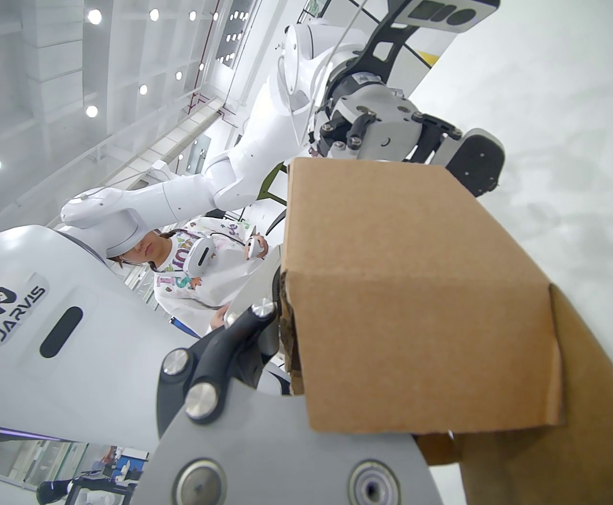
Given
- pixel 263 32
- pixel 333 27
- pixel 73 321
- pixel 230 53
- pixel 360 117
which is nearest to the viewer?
pixel 360 117

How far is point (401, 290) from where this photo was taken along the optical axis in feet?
0.21

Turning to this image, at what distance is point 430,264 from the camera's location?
0.223ft

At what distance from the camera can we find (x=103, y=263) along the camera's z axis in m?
0.37

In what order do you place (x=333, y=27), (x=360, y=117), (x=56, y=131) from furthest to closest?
(x=56, y=131)
(x=333, y=27)
(x=360, y=117)

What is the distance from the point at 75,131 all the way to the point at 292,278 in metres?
5.88

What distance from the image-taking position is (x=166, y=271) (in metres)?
0.83

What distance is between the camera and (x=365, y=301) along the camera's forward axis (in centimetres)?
6.3

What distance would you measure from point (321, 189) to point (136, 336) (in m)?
0.43

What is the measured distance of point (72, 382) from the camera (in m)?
0.28

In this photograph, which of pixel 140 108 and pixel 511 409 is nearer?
pixel 511 409

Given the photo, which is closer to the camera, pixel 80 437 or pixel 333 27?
pixel 333 27

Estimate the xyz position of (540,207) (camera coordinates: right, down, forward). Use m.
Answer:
(0.224, -0.042, 0.204)

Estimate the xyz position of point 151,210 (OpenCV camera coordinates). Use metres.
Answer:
(-0.330, -0.091, 0.468)

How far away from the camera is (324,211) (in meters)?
0.09

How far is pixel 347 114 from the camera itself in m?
0.18

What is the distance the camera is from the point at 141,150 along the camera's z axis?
5.08 meters

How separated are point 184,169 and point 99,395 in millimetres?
6610

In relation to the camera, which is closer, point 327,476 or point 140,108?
point 327,476

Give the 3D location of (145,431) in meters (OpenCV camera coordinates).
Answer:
(-0.264, 0.296, 0.360)

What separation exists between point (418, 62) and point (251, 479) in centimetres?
139.1

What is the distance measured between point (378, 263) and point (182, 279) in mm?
904

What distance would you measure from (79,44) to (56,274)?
5430 mm
